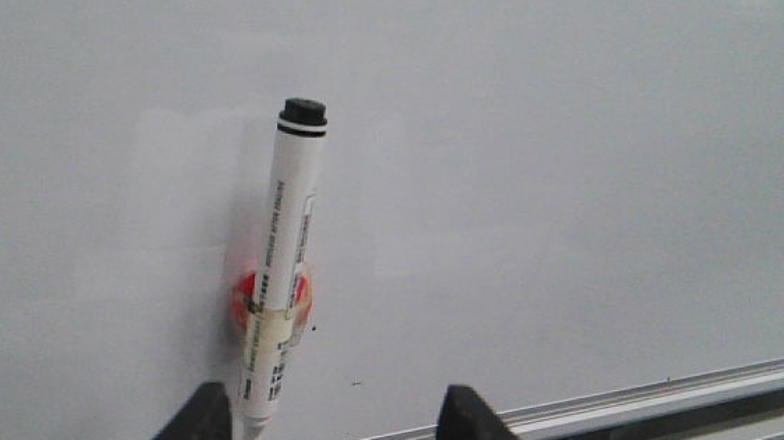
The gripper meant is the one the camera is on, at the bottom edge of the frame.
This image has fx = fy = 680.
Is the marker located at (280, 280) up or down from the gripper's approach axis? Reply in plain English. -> Move the gripper down.
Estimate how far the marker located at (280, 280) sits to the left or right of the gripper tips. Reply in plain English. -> Just about 1.7 centimetres to the left.
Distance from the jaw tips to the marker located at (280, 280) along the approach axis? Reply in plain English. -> Estimated 10.9 centimetres.
